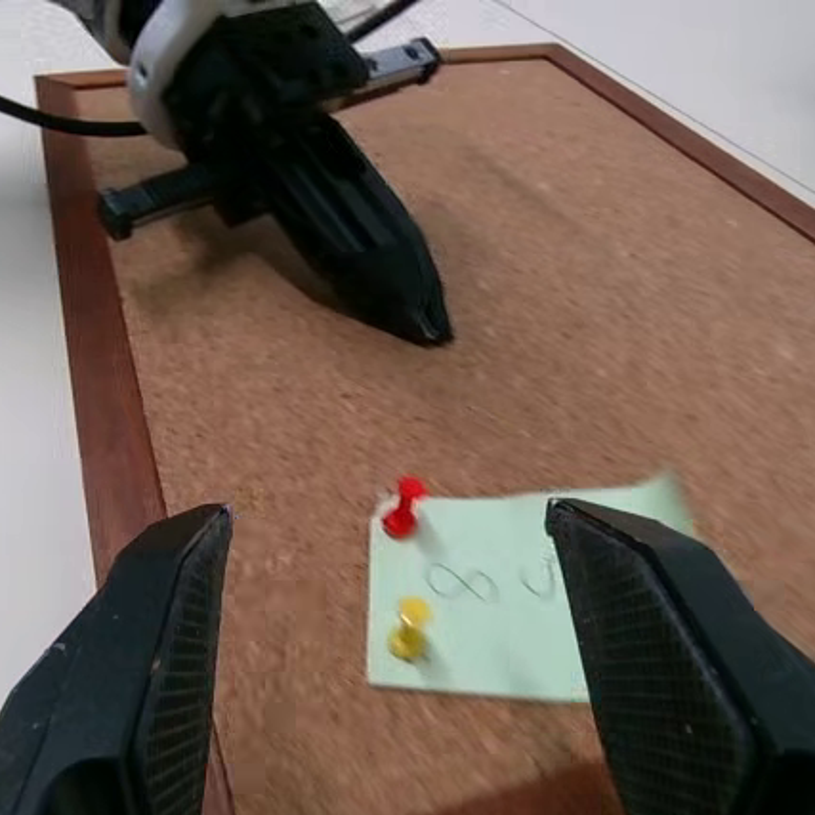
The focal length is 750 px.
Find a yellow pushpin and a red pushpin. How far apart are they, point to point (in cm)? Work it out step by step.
Yellow pushpin: at (409, 644), depth ≈ 15.2 cm
Red pushpin: at (399, 520), depth ≈ 17.4 cm
Gap across the image ≈ 2.3 cm
Depth gap = 17.4 − 15.2 = 2.2 cm
Straight-line distance = √(gap across the image² + depth gap²) = √(2.3² + 2.2²) = 3.2 cm
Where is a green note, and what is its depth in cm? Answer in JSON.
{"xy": [476, 558], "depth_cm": 17.0}
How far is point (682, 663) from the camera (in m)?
0.068
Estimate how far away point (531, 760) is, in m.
0.138
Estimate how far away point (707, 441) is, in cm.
20.1
